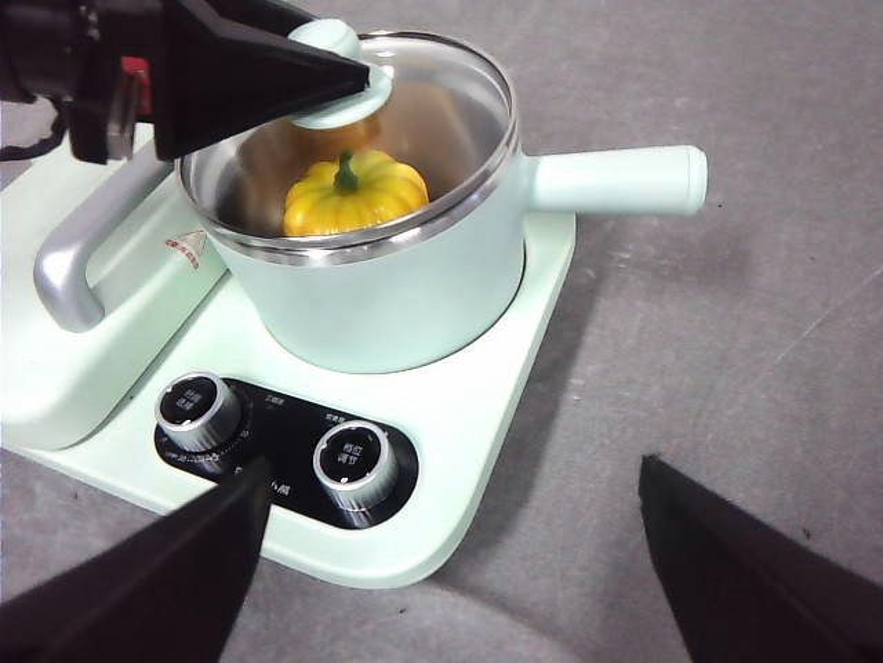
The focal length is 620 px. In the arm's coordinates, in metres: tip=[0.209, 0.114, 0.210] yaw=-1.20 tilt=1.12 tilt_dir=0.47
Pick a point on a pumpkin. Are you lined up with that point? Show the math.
Pumpkin: pixel (355, 194)
Where the gripper would land if it went straight down: below the picture
Offset right in the picture ≈ -0.063 m
Offset up in the picture ≈ 0.198 m
Picture right, in the arm's axes = (cos(yaw), sin(yaw)) = (cos(-1.20), sin(-1.20)) = (0.362, -0.932)
Picture up, in the arm's axes = (-sin(yaw), cos(yaw)) = (0.932, 0.362)
Move = offset right × picture right + offset up × picture up = -0.063 × (0.362, -0.932) + 0.198 × (0.932, 0.362) = (0.162, 0.130) m
Target = tip + move = (0.209, 0.114) + (0.162, 0.130) = (0.371, 0.244) m
Length of the move = √(0.162² + 0.130²) = 0.208 m
Lined up (within 0.02 m)? 0.208 ≥ 0.02, so no
